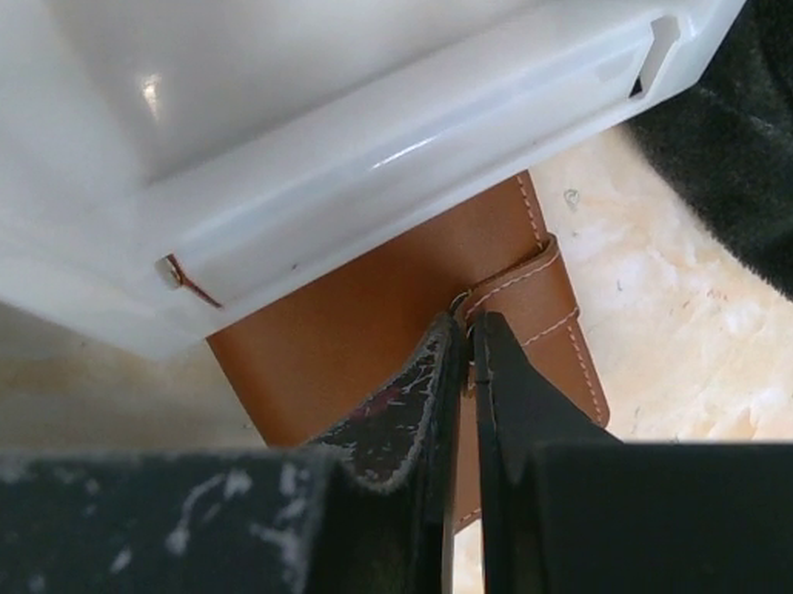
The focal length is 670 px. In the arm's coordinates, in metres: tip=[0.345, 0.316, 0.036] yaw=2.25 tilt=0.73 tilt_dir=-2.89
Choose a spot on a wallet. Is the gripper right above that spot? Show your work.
Wallet: pixel (313, 351)
Spot straight below the gripper: (445, 295)
Error right in the image: about -0.034 m
Error up in the image: about -0.006 m
Image right, in the arm's axes = (cos(yaw), sin(yaw)) = (cos(2.25), sin(2.25)) = (-0.628, 0.778)
Image up, in the arm's axes = (-sin(yaw), cos(yaw)) = (-0.778, -0.628)
Move = error right * image right + error up * image up = -0.034 * (-0.628, 0.778) + (-0.006) * (-0.778, -0.628) = (0.026, -0.023) m
Target = tip + move = (0.345, 0.316) + (0.026, -0.023) = (0.371, 0.293) m
Length of the move = sqrt(0.026^2 + (-0.023)^2) = 0.035 m
Lined up (within 0.02 m)? 0.035 >= 0.02, so no
